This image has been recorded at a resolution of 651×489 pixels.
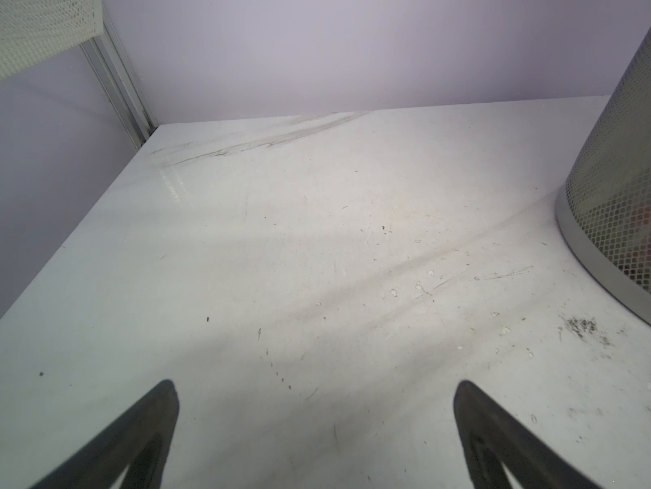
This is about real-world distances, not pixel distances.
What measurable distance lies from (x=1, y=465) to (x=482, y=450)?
236 mm

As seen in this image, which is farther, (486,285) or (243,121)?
(243,121)

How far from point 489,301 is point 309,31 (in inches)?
13.99

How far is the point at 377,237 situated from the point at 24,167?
346 millimetres

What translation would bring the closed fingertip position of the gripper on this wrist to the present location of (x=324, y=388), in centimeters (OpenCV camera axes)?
(0.1, 2.9, 6.5)

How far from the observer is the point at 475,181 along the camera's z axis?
0.274 m

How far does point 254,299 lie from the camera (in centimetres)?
20.2

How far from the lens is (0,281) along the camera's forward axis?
0.226 metres

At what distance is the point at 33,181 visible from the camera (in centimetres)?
26.8

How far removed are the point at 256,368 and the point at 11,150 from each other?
0.308 meters

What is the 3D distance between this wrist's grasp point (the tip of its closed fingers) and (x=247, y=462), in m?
0.080

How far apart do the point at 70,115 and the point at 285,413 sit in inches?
15.54

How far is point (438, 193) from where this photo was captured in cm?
26.5

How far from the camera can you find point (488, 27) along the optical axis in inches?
13.56

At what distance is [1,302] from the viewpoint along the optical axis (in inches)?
8.89

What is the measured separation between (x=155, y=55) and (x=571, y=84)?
57.5 cm

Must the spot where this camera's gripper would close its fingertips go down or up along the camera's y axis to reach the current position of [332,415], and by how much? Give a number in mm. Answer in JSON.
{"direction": "down", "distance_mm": 38}

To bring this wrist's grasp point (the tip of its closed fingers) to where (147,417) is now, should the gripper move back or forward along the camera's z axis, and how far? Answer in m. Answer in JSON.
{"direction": "back", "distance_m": 0.020}

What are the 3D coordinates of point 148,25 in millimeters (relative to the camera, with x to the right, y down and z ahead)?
(-227, -263, 342)

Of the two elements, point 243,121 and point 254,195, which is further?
point 243,121

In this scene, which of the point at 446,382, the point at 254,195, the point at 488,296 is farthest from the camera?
the point at 254,195

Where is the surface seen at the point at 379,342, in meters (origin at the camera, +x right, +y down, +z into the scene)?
(0.034, 0.058, 0.176)

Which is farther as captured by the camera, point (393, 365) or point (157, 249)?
point (157, 249)

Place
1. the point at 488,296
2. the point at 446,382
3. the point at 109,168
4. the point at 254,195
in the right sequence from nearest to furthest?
the point at 446,382, the point at 488,296, the point at 254,195, the point at 109,168

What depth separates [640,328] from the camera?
0.173 m

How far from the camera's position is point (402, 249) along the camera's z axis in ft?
0.732

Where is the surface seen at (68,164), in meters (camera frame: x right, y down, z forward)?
(-0.296, -0.087, 0.308)
